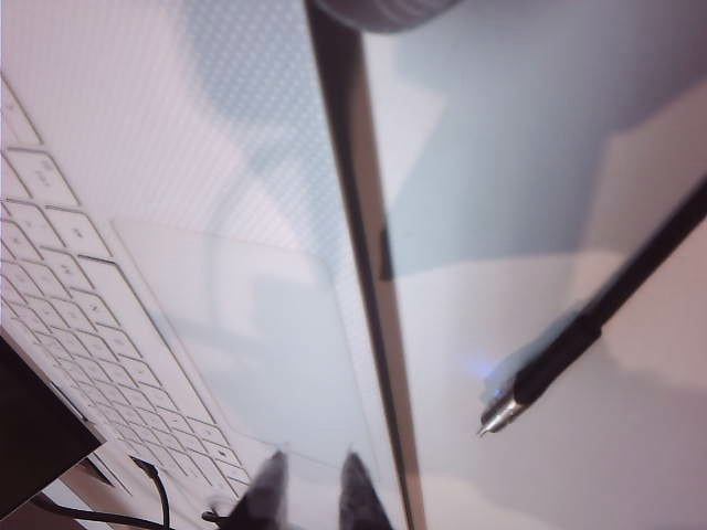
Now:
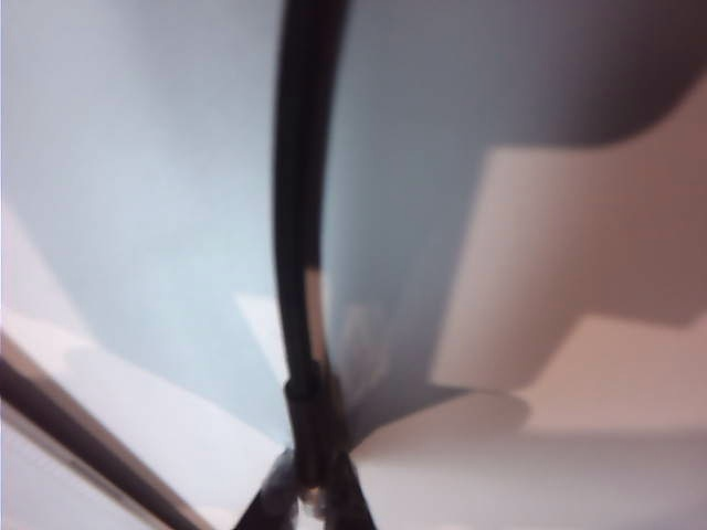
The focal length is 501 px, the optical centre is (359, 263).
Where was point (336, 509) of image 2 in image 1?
on the gripper
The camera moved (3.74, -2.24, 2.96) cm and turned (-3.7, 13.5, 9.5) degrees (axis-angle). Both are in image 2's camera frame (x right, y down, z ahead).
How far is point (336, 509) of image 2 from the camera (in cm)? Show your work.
In image 1: it moves with the camera, so can't triangulate
Depth by eye ≈ 7.9 cm
